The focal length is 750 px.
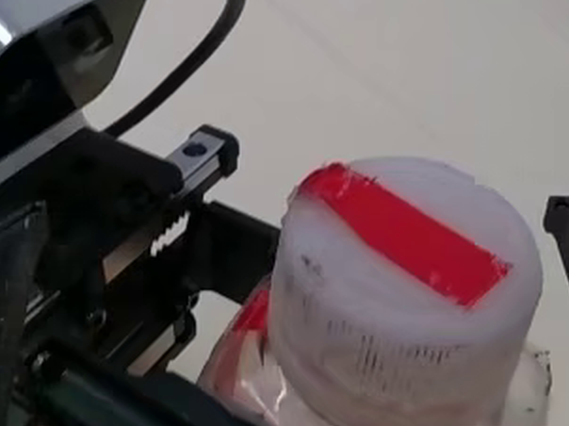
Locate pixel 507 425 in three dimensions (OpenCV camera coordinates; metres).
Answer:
(0.036, 0.034, 0.127)

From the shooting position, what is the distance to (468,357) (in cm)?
10.3

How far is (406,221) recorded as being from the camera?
111 millimetres

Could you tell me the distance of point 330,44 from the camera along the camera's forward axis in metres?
0.515

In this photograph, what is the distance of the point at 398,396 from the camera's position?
0.108 metres

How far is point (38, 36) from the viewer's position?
0.119m

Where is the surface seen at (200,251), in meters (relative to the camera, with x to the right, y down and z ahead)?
(-0.021, 0.009, 0.187)

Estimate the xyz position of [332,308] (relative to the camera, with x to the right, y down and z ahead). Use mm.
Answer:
(6, 13, 104)

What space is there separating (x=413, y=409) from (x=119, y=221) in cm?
7.5

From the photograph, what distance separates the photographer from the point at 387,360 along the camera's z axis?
104 millimetres

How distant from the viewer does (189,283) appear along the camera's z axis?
19.0cm

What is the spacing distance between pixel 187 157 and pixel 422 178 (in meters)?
0.082

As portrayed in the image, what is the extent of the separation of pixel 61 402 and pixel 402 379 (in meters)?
0.068

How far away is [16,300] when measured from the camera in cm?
8.8

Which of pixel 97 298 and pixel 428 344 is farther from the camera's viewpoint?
pixel 97 298

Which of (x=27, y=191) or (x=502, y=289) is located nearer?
(x=502, y=289)

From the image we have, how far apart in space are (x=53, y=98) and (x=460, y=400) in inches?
3.69

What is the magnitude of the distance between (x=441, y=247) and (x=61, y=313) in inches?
3.19

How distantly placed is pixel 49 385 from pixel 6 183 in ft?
0.151

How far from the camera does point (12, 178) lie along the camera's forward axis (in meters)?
0.160
